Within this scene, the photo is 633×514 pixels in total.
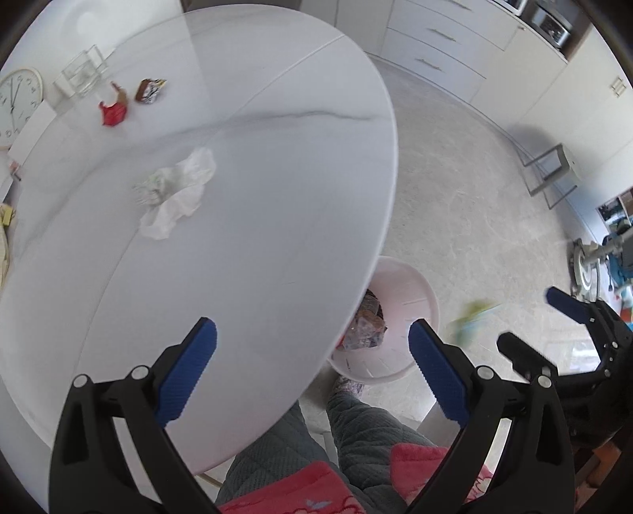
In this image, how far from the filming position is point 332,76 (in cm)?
30.0

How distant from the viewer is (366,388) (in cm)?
88.5

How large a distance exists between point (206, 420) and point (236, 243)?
18.3cm

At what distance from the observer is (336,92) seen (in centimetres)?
28.9

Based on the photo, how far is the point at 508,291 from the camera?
1.01 metres

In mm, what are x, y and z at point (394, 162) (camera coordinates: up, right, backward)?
(113, 99, -262)

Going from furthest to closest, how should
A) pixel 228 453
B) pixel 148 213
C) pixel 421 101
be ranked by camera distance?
1. pixel 421 101
2. pixel 148 213
3. pixel 228 453

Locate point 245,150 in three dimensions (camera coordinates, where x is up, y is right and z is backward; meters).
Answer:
(0.125, -0.076, -0.257)

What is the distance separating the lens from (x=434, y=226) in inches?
42.24

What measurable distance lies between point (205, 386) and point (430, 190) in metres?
1.26

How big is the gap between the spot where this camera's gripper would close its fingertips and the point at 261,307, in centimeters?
9.7

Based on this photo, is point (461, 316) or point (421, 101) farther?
point (421, 101)

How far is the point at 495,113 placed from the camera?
3.980 ft

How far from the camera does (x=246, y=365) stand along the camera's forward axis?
0.663 feet

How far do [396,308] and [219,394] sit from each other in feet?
1.66

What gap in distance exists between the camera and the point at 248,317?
0.21 meters

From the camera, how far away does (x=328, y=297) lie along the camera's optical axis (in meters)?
0.22

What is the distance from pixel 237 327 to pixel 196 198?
134 mm

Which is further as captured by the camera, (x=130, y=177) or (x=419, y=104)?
(x=419, y=104)

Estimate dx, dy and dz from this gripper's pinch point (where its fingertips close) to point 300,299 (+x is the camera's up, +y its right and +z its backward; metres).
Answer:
(-0.004, -0.010, -0.089)

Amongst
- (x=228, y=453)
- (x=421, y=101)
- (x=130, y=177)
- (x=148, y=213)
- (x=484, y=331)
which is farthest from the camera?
(x=421, y=101)

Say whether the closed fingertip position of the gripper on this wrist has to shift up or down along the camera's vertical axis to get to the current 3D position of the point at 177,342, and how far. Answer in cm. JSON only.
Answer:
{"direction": "down", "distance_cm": 4.8}

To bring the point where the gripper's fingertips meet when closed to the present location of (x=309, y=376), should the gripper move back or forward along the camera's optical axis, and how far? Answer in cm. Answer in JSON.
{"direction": "forward", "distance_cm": 7.3}

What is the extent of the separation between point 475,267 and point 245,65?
1.25 metres

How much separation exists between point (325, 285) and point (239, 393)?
13.2 centimetres

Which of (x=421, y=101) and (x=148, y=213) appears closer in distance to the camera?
(x=148, y=213)

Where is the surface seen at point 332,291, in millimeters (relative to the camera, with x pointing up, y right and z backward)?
(-31, 19, -223)
